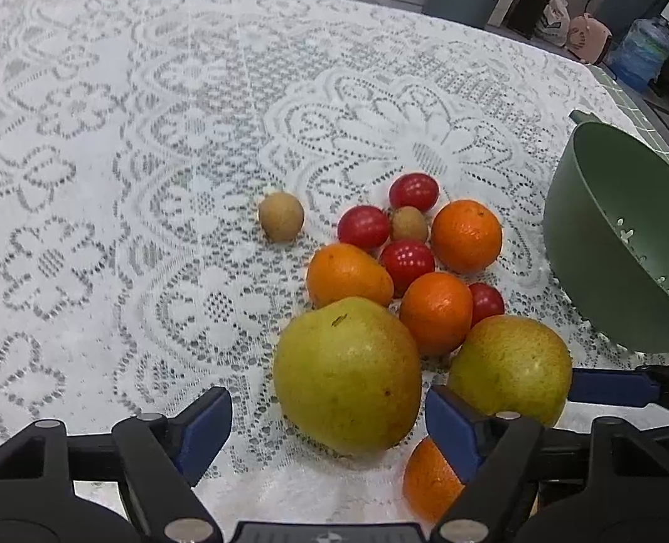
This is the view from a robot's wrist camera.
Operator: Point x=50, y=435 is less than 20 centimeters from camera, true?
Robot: Yes.
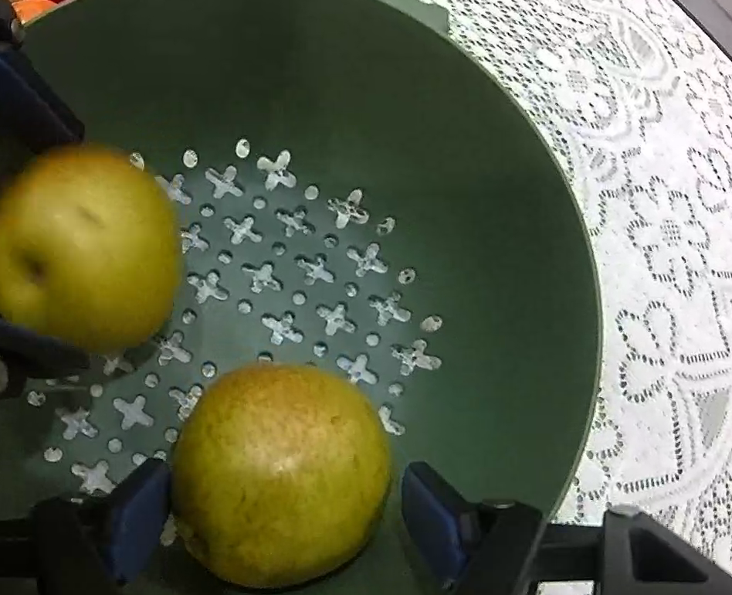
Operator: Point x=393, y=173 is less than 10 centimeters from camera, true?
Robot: No.
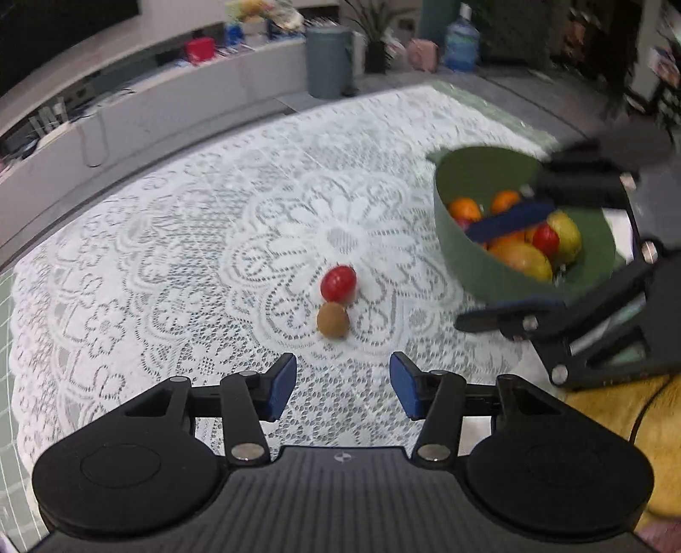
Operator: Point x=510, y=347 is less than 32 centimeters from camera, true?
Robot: Yes.
